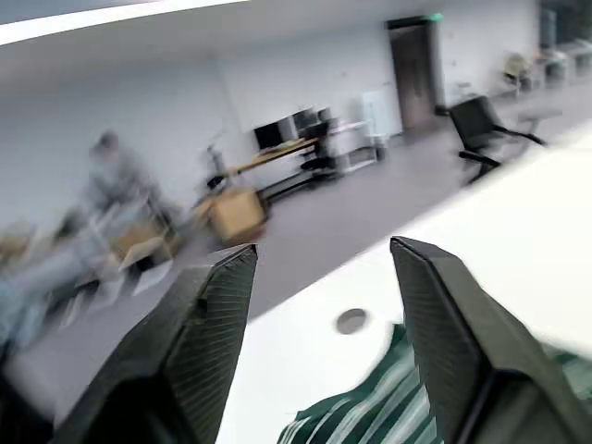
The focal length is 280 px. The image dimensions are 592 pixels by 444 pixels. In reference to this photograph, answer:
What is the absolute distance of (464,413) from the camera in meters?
0.06

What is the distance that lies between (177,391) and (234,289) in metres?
0.03

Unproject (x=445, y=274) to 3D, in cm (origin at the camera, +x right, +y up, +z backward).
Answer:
(3.3, -0.9, -6.7)

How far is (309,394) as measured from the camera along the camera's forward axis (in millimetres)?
321

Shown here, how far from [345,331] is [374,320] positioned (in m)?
0.04

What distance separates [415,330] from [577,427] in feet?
0.14

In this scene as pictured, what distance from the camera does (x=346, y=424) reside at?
27.3 centimetres

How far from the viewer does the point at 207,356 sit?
6.4cm

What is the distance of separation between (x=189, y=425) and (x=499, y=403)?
0.06m

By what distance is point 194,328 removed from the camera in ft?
0.20

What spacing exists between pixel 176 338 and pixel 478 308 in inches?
2.46

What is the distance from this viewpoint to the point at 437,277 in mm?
67

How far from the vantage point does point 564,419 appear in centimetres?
4.2

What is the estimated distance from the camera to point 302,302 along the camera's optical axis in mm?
491

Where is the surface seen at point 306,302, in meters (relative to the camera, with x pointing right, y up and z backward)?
(0.001, -0.113, -0.491)

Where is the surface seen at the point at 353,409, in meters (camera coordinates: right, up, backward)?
(0.049, -0.175, -0.287)

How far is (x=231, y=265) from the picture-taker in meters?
0.08

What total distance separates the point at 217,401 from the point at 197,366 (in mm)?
15
